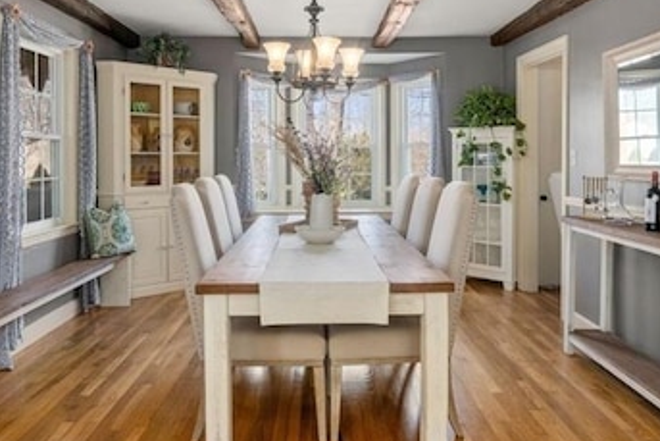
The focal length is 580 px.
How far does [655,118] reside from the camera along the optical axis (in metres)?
3.24

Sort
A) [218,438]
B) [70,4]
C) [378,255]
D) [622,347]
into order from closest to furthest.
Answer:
[218,438]
[378,255]
[622,347]
[70,4]

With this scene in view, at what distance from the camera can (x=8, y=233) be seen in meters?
3.54

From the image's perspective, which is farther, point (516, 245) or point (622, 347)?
point (516, 245)

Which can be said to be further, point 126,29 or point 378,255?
point 126,29

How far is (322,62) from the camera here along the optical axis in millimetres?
3356

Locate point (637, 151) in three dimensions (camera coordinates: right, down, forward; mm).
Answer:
(1827, -422, 3452)

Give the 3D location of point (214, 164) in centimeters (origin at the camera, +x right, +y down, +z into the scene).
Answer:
(-117, -58, 586)

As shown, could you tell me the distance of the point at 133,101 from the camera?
17.0 feet

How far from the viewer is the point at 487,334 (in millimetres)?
4181

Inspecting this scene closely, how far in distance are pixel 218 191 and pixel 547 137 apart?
3413 millimetres

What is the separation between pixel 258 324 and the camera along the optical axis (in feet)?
8.59

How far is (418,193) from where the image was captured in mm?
3621

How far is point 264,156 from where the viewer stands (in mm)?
6310

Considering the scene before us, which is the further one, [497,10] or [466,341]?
[497,10]

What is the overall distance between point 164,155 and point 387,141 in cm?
242

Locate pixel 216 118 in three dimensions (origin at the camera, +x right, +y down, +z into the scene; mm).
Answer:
(-1156, -1053, 5864)

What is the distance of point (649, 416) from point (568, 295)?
98 centimetres

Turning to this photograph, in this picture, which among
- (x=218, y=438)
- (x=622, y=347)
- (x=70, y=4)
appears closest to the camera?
(x=218, y=438)

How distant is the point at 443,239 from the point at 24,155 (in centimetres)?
285

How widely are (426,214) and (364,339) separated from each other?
107 centimetres

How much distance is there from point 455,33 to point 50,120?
374 centimetres

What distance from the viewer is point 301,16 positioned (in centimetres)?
488
